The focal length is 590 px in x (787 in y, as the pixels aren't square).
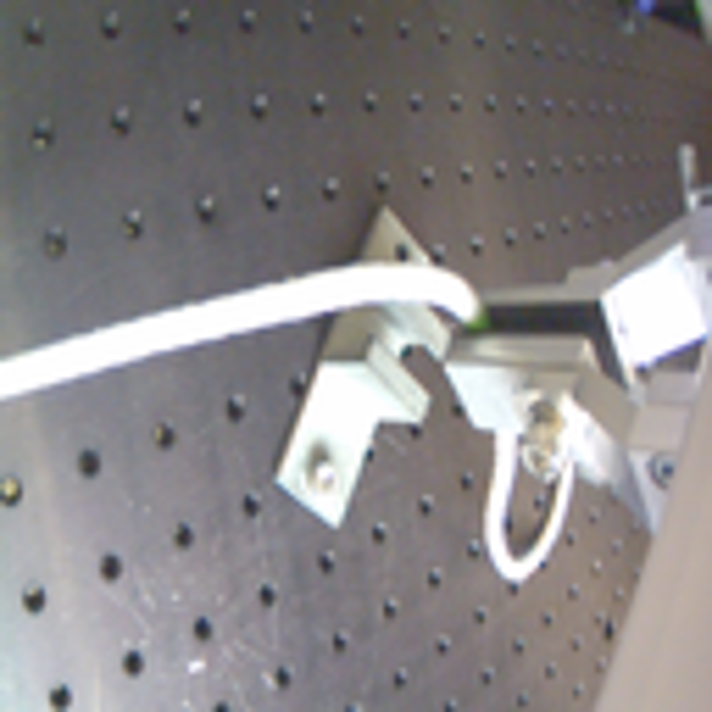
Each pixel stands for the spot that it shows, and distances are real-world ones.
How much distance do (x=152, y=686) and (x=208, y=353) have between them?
7.9 cm

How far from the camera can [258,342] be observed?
18.7cm

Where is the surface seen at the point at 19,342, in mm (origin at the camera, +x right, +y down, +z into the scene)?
(-90, -4, 144)

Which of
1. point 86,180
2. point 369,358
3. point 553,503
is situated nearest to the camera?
point 86,180

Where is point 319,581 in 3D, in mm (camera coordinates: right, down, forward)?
(-11, 57, 198)

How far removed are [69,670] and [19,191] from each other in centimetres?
10.2

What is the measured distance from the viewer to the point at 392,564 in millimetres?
217

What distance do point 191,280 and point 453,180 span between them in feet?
0.39

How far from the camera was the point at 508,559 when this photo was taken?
0.805ft

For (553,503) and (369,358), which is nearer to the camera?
(369,358)

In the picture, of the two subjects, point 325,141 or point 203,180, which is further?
point 325,141

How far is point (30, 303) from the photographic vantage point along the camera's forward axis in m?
0.15

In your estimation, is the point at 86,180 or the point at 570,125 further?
the point at 570,125

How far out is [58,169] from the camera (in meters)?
0.15

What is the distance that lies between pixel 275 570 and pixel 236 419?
0.04 m

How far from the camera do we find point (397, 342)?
0.711 feet

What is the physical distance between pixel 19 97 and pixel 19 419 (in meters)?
0.07

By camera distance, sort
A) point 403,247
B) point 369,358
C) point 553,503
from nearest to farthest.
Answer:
point 369,358 < point 403,247 < point 553,503

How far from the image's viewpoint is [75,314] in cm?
15.3

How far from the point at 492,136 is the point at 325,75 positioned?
9.0cm

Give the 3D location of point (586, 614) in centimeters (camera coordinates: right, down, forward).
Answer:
(12.7, 10.4, 29.5)

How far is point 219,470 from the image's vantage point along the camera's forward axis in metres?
0.18

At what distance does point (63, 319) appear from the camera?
5.96 inches
